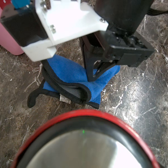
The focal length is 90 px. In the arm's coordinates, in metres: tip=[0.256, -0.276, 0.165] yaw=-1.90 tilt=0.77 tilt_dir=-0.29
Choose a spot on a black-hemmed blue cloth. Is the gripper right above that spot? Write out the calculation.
Black-hemmed blue cloth: pixel (68, 72)
Going straight down, the gripper lands at: (88, 123)
Error right in the picture ≈ -0.033 m
Error up in the picture ≈ 0.089 m
Picture right, in the arm's axes = (cos(yaw), sin(yaw)) = (cos(-1.90), sin(-1.90)) = (-0.323, -0.946)
Picture up, in the arm's axes = (-sin(yaw), cos(yaw)) = (0.946, -0.323)
Move = error right × picture right + error up × picture up = -0.033 × (-0.323, -0.946) + 0.089 × (0.946, -0.323) = (0.095, 0.002) m
Goal = tip + move = (0.256, -0.276) + (0.095, 0.002) = (0.351, -0.274) m
Length of the move = √(0.095² + 0.002²) = 0.095 m
Lined up (within 0.02 m)? 0.095 ≥ 0.02, so no
